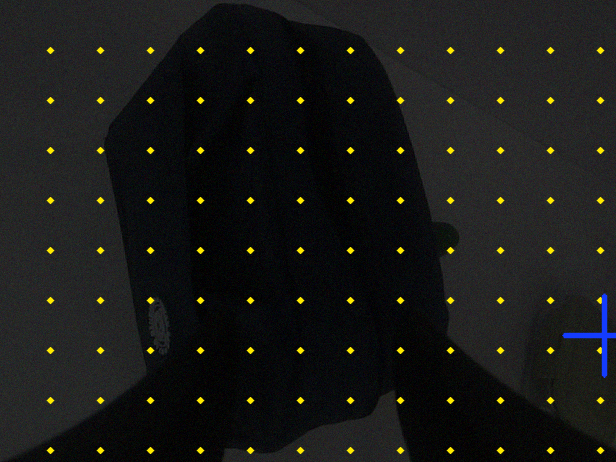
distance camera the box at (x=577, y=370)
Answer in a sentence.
The image puts the box at (x=577, y=370) at a depth of 43.8 centimeters.

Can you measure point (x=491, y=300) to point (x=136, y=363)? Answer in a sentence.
The vector from point (x=491, y=300) to point (x=136, y=363) has a length of 33.1 centimeters.

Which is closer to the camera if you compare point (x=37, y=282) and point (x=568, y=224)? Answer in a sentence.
Of point (x=568, y=224) and point (x=37, y=282), the one nearer the lens is point (x=37, y=282).

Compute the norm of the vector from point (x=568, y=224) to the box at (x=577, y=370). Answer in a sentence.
The 3D distance between point (x=568, y=224) and the box at (x=577, y=370) comes to 19.3 centimeters.

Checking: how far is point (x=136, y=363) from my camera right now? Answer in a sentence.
Along the camera's viewing axis, point (x=136, y=363) is 28.0 centimeters out.

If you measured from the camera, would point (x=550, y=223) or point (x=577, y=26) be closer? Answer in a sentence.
Comparing how far point (x=550, y=223) and point (x=577, y=26) are from the camera, the nearer is point (x=577, y=26).

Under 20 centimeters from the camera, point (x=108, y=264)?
no

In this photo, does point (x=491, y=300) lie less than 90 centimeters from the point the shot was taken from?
yes

